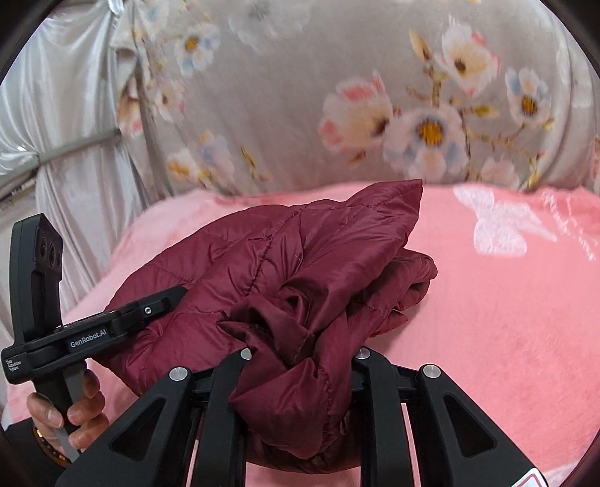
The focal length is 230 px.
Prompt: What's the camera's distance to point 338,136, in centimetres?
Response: Close to 49.4 centimetres.

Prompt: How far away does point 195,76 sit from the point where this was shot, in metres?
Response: About 0.448 metres from the camera.

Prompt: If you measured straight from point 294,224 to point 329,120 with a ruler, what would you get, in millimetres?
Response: It comes to 433 millimetres.

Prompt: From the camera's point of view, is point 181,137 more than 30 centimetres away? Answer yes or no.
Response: Yes

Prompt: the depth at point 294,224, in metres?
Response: 0.146 metres.

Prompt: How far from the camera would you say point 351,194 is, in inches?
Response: Estimated at 21.2 inches.

